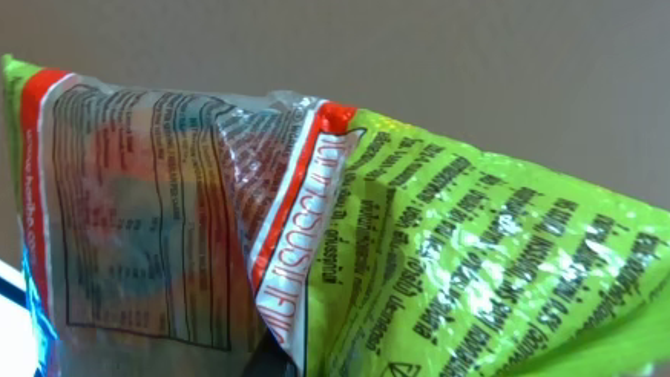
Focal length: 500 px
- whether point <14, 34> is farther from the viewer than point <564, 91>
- no
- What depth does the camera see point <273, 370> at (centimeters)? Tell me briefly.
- In camera coordinates, point <273, 370> has a depth of 7cm.
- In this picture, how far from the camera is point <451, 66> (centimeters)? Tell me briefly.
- The picture puts point <451, 66> at a depth of 27cm.
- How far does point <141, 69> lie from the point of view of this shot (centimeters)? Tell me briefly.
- The z-distance from the camera to point <141, 69> is 25cm.
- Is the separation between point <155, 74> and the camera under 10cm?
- no
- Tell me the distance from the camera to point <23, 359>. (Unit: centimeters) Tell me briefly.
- The depth at point <23, 359> is 21cm.
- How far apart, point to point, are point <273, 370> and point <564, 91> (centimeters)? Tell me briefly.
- Point <273, 370> and point <564, 91> sit about 28cm from each other.
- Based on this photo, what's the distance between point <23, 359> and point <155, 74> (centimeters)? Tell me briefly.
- Point <23, 359> and point <155, 74> sit about 15cm from each other.
